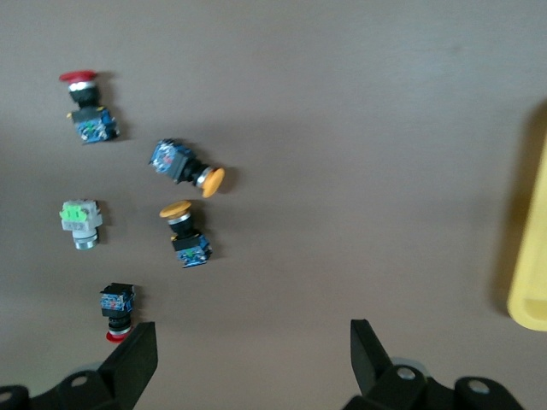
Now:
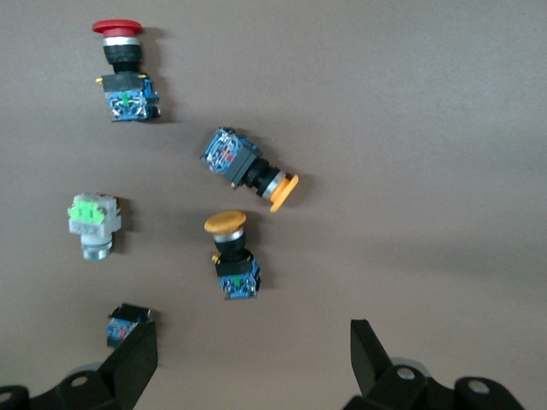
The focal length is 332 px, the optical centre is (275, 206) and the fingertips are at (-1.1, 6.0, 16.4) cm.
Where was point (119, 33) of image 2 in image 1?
[79, 80]
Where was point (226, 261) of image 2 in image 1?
[180, 239]
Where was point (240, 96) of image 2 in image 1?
[174, 114]
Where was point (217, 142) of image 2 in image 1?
[159, 151]
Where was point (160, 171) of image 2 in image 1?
[124, 177]
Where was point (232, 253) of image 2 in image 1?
[183, 232]
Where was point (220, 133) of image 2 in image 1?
[160, 144]
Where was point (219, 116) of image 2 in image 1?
[161, 131]
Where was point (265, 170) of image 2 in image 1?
[196, 167]
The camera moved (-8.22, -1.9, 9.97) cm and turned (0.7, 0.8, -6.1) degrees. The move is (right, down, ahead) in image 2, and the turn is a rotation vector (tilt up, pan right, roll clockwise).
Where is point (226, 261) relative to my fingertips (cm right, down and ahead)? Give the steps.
Match in image 1: (180, 239)
Lens distortion: small
With the camera's turn undone = (180, 239) rotated by (-0.7, -0.8, 6.1) degrees = (172, 233)
Disparity in x = 172 - 226 = -54 px
Pixels from centre = 172 - 275 = -103 px
Depth = (focal length * move right - pixels from centre * move ahead) / disparity = (332 * (-8.22) - (-103) * 9.97) / (-54) = (-2729.04 - (-1026.91)) / (-54) = -1702.13 / (-54) = 31.5 cm
Right of the camera = (x - centre x) * depth / focal length = (226 - 275) * 31.5 / 332 = -4.6 cm
Down from the camera = (y - centre y) * depth / focal length = (261 - 206) * 31.5 / 332 = 5.2 cm
Offset = (right, down, depth) - fingertips = (-4.6, 5.2, 31.5) - (-1.1, 6.0, 16.4) = (-3.5, -0.8, 15.1) cm
Is that point where the fingertips would close? no
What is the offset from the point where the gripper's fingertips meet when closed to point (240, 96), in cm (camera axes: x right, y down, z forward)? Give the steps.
Match in image 1: (174, 114)
Lens distortion: small
With the camera's turn undone = (174, 114) rotated by (-0.7, -0.8, 6.1) degrees = (179, 108)
Disparity in x = 179 - 240 = -61 px
Pixels from centre = 179 - 275 = -96 px
Depth = (focal length * move right - pixels from centre * move ahead) / disparity = (332 * (-8.22) - (-96) * 9.97) / (-61) = (-2729.04 - (-957.12)) / (-61) = -1771.92 / (-61) = 29.0 cm
Right of the camera = (x - centre x) * depth / focal length = (240 - 275) * 29.0 / 332 = -3.1 cm
Down from the camera = (y - centre y) * depth / focal length = (96 - 206) * 29.0 / 332 = -9.6 cm
Offset = (right, down, depth) - fingertips = (-3.1, -9.6, 29.0) - (-1.1, 6.0, 16.4) = (-2.0, -15.6, 12.6) cm
Is that point where the fingertips would close? no
